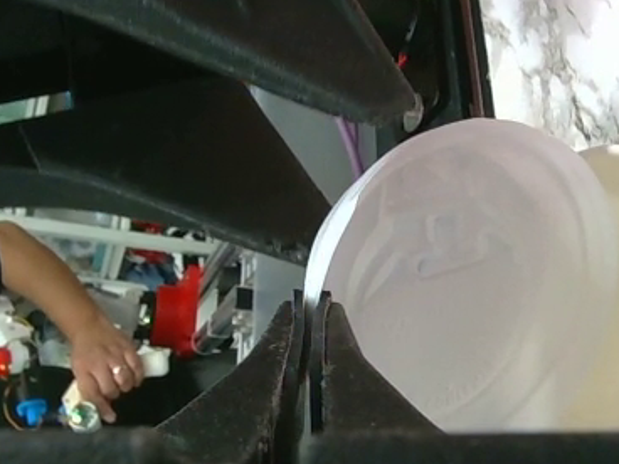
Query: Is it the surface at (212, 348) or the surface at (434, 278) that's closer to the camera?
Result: The surface at (434, 278).
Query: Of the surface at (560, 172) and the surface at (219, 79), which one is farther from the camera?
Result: The surface at (219, 79).
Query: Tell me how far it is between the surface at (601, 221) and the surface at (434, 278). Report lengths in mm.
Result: About 45 millimeters.
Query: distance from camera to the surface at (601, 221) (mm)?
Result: About 163 millimeters.
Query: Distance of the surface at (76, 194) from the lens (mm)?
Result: About 185 millimeters.
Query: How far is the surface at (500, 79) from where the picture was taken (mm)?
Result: About 413 millimeters.
